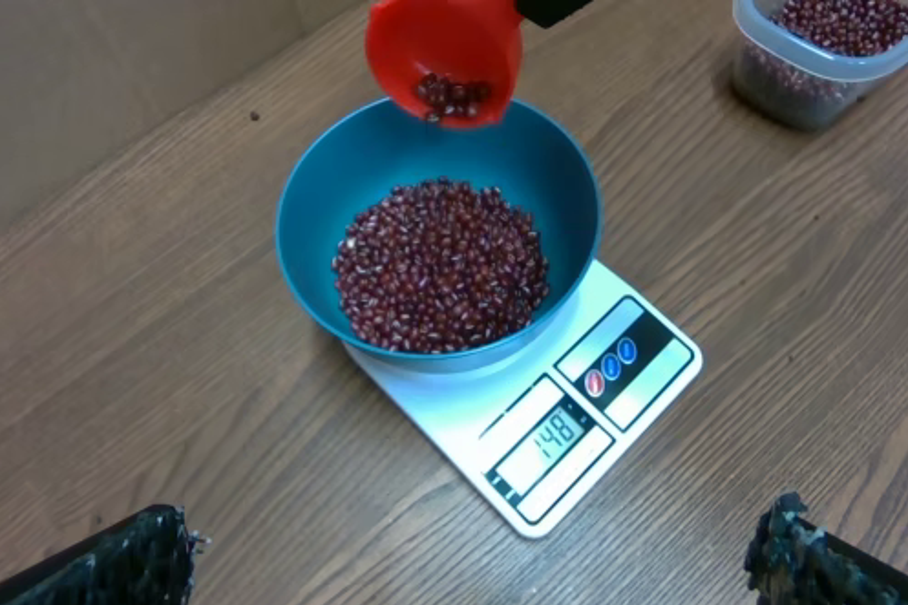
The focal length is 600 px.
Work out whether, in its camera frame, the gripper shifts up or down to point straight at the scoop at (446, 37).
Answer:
Up, in the camera frame.
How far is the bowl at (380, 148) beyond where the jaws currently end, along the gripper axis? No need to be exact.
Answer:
29 centimeters or so.
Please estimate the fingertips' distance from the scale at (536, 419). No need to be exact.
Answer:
Close to 24 centimeters.
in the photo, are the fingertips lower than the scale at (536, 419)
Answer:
Yes.
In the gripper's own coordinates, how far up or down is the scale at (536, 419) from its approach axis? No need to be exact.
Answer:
It's 12 centimeters down in the gripper's frame.
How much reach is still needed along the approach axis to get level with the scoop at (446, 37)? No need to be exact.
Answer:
19 centimeters or so.
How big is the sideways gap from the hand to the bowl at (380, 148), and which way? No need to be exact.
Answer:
About 6 centimeters to the left, I think.
